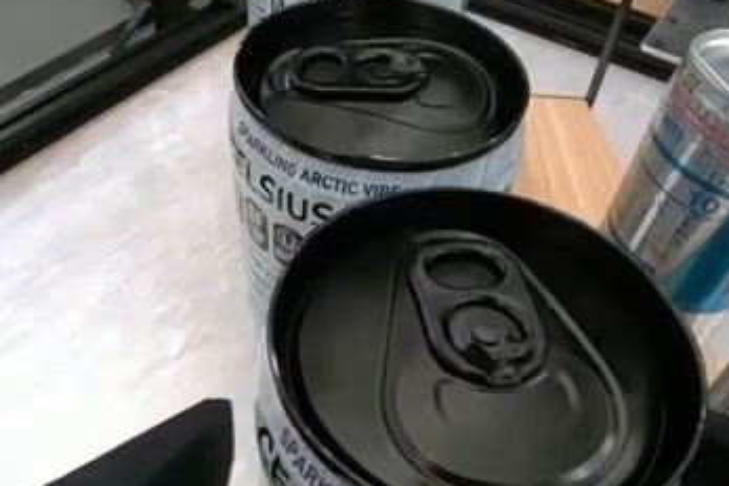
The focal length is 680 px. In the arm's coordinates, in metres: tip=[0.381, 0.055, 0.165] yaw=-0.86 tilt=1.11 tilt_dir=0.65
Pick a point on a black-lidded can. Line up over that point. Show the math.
Black-lidded can: at (480, 411)
Going straight down, the gripper lands at: (438, 426)
Error right in the image ≈ -0.002 m
Error up in the image ≈ -0.016 m, after correcting for the viewing angle (in raw pixels, the point is above the landing spot)
Image right, in the arm's axes = (cos(yaw), sin(yaw)) = (cos(-0.86), sin(-0.86)) = (0.652, -0.758)
Image up, in the arm's axes = (-sin(yaw), cos(yaw)) = (0.758, 0.652)
Move = error right * image right + error up * image up = -0.002 * (0.652, -0.758) + (-0.016) * (0.758, 0.652) = (-0.013, -0.009) m
Goal = tip + move = (0.381, 0.055) + (-0.013, -0.009) = (0.368, 0.046) m
Length of the move = sqrt((-0.013)^2 + (-0.009)^2) = 0.016 m
Lined up before moving (within 0.02 m)? 0.016 < 0.02, so yes
